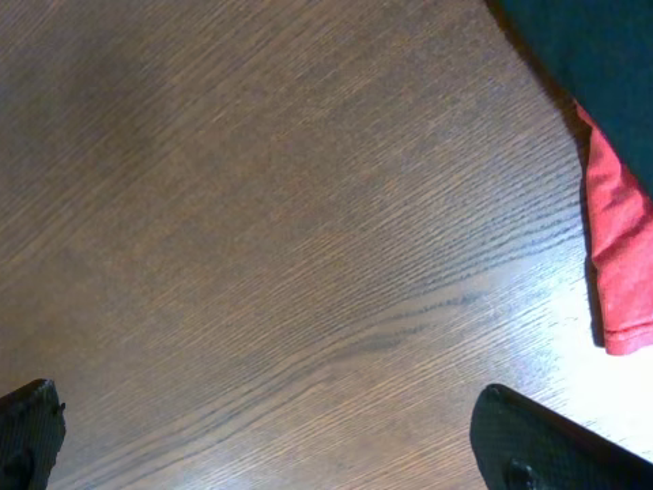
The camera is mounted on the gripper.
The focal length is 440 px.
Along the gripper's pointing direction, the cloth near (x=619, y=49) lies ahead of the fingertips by 0.150 metres.
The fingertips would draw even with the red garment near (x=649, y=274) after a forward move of 0.128 metres.
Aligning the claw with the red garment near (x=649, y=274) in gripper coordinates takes 0.197 metres to the right and 0.037 metres down.
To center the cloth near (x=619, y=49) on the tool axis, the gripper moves 0.162 metres to the right and 0.069 metres up.
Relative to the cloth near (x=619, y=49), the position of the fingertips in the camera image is lower.
